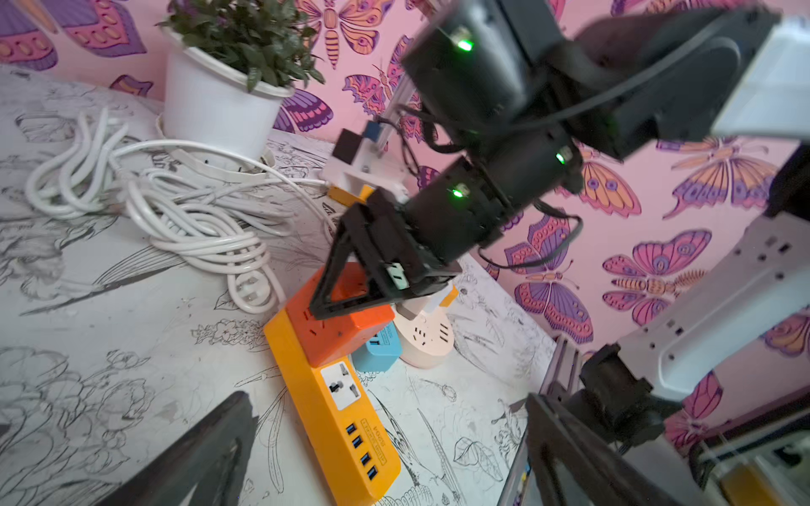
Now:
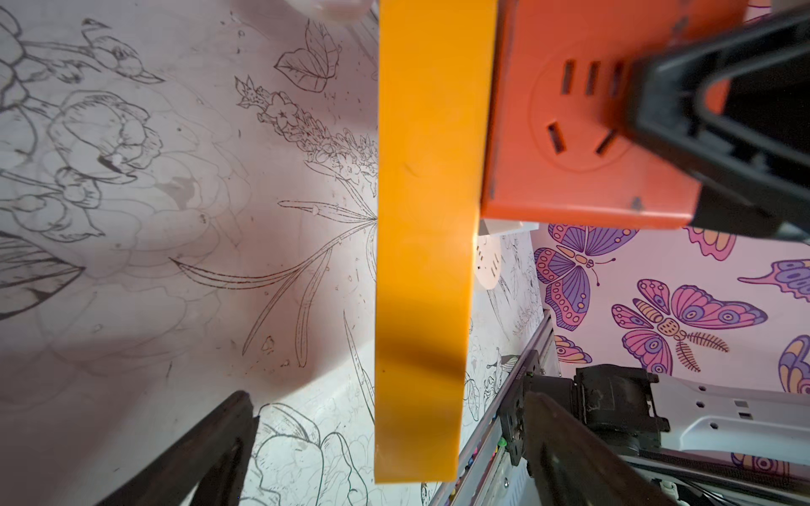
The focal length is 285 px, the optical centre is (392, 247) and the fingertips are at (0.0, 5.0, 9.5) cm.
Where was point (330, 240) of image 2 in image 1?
[280, 391]
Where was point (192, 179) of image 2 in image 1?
[175, 401]
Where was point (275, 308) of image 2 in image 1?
[248, 456]
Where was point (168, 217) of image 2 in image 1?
[164, 431]
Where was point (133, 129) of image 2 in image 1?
[137, 392]
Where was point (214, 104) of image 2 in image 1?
[181, 352]
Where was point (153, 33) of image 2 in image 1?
[141, 337]
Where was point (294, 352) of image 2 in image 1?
[271, 483]
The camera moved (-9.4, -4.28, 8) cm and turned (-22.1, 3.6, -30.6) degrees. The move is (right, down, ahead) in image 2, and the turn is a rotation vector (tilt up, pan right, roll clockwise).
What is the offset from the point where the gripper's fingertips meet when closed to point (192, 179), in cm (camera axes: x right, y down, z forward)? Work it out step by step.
In image 1: (175, 401)
Lens distortion: small
With the camera's turn undone = (175, 401) rotated by (22.1, -3.6, 30.6) degrees = (136, 156)
Disparity in x = 136 − 192 = -56 px
Pixels from centre = 136 − 392 = -256 px
Depth = (focal length × move right − pixels from centre × move ahead) / disparity = (285 × (-9.4) − (-256) × 8) / (-56) = (-2679 − (-2048)) / (-56) = -631 / (-56) = 11.3 cm
Right of the camera ≈ -7.9 cm
Down from the camera ≈ -2.5 cm
From the fingertips = (right, down, depth) − fingertips = (-7.9, -2.5, 11.3) − (0.0, 5.0, 9.5) = (-7.9, -7.5, 1.8) cm
If I closed now, would that point be between the fingertips? no
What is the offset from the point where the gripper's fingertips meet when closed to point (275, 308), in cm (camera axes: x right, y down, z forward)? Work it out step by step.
In image 1: (248, 456)
Lens distortion: small
With the camera's turn undone = (248, 456) rotated by (22.1, -3.6, 30.6) degrees = (193, 237)
Disparity in x = 193 − 275 = -82 px
Pixels from centre = 193 − 392 = -199 px
Depth = (focal length × move right − pixels from centre × move ahead) / disparity = (285 × (-9.4) − (-199) × 8) / (-82) = (-2679 − (-1592)) / (-82) = -1087 / (-82) = 13.3 cm
Right of the camera ≈ -5.4 cm
Down from the camera ≈ 2.7 cm
From the fingertips = (right, down, depth) − fingertips = (-5.4, 2.7, 13.3) − (0.0, 5.0, 9.5) = (-5.4, -2.3, 3.8) cm
If I closed now, would that point be between the fingertips? no
